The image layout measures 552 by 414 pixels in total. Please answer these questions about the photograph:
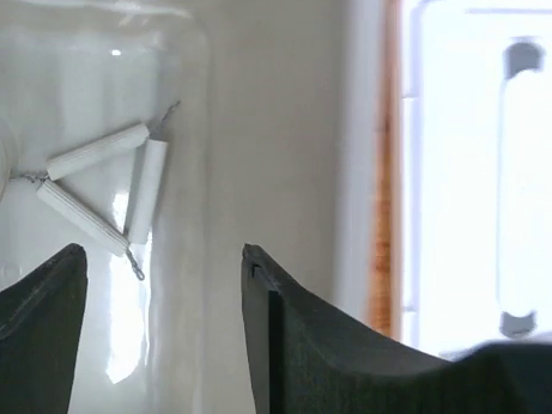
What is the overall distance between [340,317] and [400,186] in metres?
0.250

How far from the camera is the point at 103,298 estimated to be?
268 mm

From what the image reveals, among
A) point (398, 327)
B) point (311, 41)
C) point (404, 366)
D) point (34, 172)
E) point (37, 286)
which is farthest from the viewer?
point (398, 327)

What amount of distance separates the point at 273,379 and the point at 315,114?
9.8 centimetres

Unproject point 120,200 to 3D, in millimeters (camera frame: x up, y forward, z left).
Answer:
(3, 265, 83)

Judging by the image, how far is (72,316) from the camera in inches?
4.74

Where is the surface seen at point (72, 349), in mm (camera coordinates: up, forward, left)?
(-35, 119, 49)

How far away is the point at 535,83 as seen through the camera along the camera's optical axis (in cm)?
37.5

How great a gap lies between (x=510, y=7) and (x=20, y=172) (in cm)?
31.9

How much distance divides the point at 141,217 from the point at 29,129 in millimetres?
74

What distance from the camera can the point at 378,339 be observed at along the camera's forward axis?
0.085 m

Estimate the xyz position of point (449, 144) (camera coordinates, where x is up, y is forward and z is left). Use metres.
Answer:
(0.041, 0.351, -0.108)

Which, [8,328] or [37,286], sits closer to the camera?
[8,328]

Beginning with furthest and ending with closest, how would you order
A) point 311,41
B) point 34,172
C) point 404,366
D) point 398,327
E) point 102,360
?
point 398,327
point 102,360
point 34,172
point 311,41
point 404,366

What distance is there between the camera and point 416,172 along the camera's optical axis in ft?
1.114

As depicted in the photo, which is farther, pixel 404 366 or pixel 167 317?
pixel 167 317

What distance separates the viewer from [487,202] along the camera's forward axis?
14.64 inches

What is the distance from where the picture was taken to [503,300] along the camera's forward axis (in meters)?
0.389

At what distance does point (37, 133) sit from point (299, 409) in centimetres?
21.7

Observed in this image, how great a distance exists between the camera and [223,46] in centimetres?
22.6

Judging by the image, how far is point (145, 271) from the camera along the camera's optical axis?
276 mm

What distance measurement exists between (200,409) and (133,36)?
19.4cm
